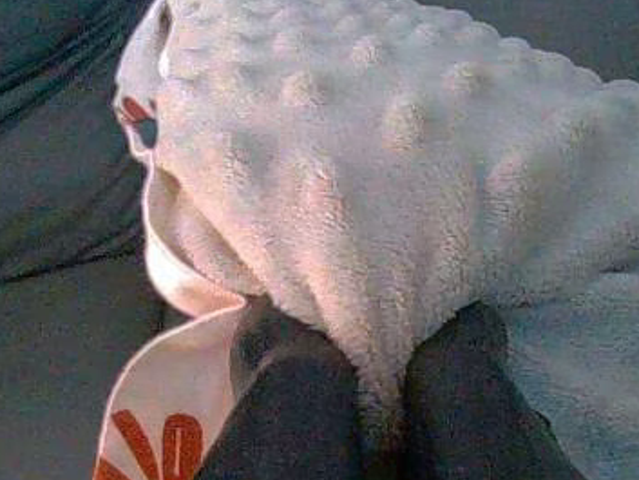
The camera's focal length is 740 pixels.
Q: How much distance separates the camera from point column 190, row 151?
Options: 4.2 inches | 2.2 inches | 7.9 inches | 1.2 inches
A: 4.2 inches
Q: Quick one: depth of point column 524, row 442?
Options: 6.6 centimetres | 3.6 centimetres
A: 6.6 centimetres
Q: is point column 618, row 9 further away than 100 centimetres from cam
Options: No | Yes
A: No
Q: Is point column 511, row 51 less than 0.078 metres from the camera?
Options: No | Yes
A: No
